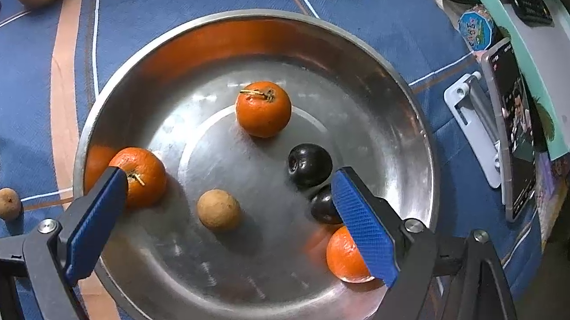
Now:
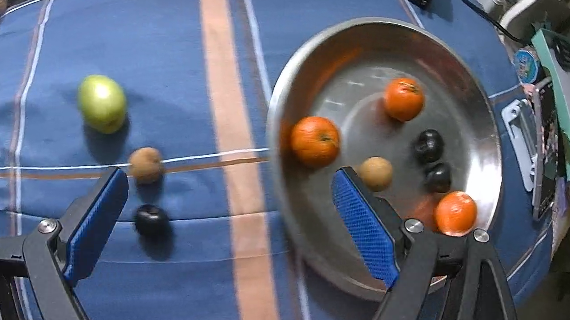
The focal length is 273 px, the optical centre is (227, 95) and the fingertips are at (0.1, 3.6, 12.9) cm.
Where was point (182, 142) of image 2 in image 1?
[32, 181]
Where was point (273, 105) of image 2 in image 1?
[81, 142]
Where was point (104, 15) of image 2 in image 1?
out of view
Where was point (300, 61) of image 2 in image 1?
[113, 88]
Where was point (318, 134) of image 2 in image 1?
[125, 170]
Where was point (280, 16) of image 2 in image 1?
[127, 36]
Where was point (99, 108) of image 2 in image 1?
out of view
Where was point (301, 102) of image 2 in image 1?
[126, 131]
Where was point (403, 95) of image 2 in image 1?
[249, 105]
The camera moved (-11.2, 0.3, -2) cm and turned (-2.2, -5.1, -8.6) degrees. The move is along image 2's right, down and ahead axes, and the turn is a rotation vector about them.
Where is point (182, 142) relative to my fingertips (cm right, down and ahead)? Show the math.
Match in image 1: (32, 181)
Lens distortion: too large to triangulate
Depth ~ 20.2 cm
Right of the camera = (x - centre x) * depth / focal length = (182 - 227) * 20.2 / 273 = -3.3 cm
Down from the camera = (y - centre y) * depth / focal length = (142 - 95) * 20.2 / 273 = 3.5 cm
From the fingertips = (right, down, depth) - fingertips = (-3.3, 3.5, 20.2) - (0.1, 3.6, 12.9) = (-3.4, -0.1, 7.3) cm
Between the fingers? no
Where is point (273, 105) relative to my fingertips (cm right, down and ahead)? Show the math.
Match in image 1: (81, 142)
Lens distortion: too large to triangulate
Depth ~ 18.1 cm
Right of the camera = (x - centre x) * depth / focal length = (273 - 227) * 18.1 / 273 = 3.0 cm
Down from the camera = (y - centre y) * depth / focal length = (105 - 95) * 18.1 / 273 = 0.7 cm
From the fingertips = (right, down, depth) - fingertips = (3.0, 0.7, 18.1) - (0.1, 3.6, 12.9) = (2.9, -2.9, 5.2) cm
Between the fingers? no
